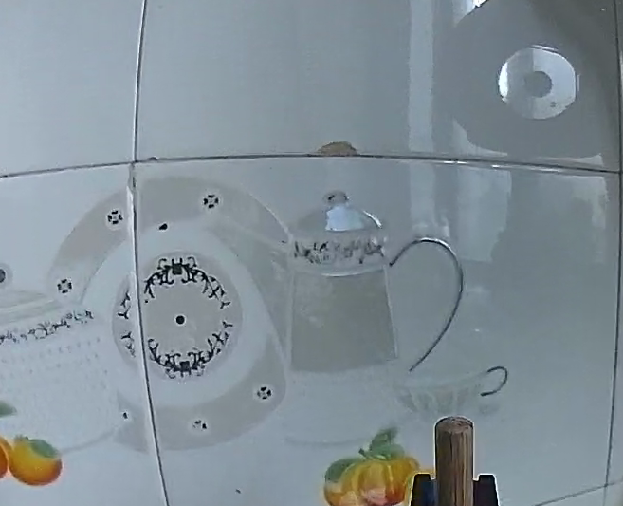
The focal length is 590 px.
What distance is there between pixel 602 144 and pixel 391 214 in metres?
0.172

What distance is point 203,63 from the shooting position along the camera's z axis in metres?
0.317

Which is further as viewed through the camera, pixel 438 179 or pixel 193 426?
pixel 438 179

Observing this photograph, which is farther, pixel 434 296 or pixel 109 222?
pixel 434 296

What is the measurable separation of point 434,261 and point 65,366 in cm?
22.8

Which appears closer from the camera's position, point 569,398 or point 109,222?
point 109,222

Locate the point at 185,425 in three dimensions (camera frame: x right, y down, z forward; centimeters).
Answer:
(-7.6, 9.5, 32.2)

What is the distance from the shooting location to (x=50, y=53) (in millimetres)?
297

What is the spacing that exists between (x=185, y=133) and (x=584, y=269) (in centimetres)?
28.0

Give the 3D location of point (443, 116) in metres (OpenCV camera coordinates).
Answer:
(0.078, -0.086, 0.351)

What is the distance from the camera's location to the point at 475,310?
0.361m

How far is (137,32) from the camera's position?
0.307 m

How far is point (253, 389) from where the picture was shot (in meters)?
0.331

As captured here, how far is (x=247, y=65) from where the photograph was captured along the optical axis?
0.323 meters

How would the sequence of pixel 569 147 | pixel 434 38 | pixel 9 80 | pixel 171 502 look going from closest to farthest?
pixel 9 80, pixel 171 502, pixel 434 38, pixel 569 147

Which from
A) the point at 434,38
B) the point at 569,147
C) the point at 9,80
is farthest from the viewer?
the point at 569,147

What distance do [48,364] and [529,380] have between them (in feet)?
1.014

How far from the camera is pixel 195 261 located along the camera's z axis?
32.1cm

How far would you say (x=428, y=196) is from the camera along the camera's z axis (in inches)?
13.83

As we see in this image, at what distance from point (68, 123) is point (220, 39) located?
9.5 centimetres

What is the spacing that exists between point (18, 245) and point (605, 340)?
39.6cm

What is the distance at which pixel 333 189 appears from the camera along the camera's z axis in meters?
0.338

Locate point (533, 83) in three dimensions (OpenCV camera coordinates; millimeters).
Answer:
(143, -119, 365)
